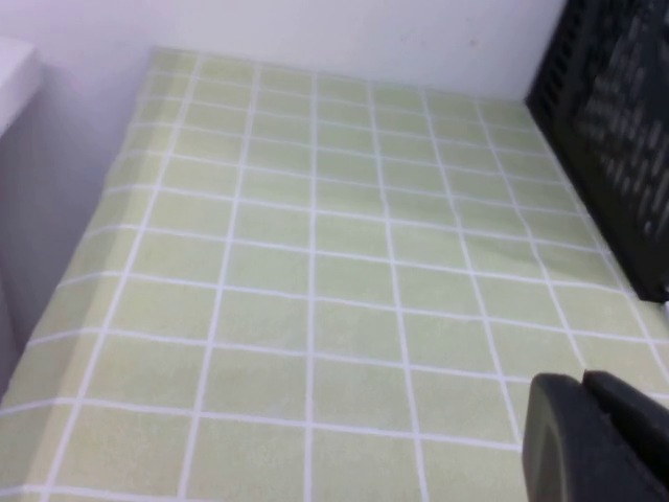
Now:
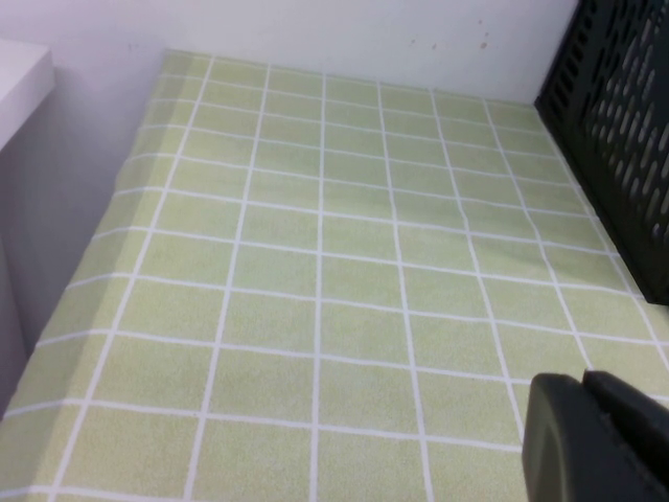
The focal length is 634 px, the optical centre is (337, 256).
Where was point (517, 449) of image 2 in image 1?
[512, 447]
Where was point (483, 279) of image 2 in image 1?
[476, 277]
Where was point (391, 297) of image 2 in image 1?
[384, 295]
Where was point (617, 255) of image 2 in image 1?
[609, 253]
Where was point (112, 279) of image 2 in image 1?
[103, 278]
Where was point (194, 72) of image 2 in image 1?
[185, 69]
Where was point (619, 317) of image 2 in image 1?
[611, 314]
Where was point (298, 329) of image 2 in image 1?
[291, 328]
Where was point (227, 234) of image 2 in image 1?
[219, 232]
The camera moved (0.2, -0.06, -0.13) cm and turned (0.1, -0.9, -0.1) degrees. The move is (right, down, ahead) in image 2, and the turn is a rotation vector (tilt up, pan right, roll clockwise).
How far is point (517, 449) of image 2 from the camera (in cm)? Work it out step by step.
In image 1: (512, 447)
Lens distortion: small
Without the rotation = (512, 447) rotated by (-0.1, 0.9, 0.1) degrees = (523, 449)
Shift in x = 523 − 517 = 6 px, too small to triangulate
Depth ≈ 29.7 cm
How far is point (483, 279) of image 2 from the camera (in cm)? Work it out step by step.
In image 1: (476, 277)
Lens distortion: small
Without the rotation = (476, 277) rotated by (-0.1, 0.9, 0.1) degrees = (486, 278)
Shift in x = 486 − 483 = 3 px, too small to triangulate
Depth ≈ 39.3 cm
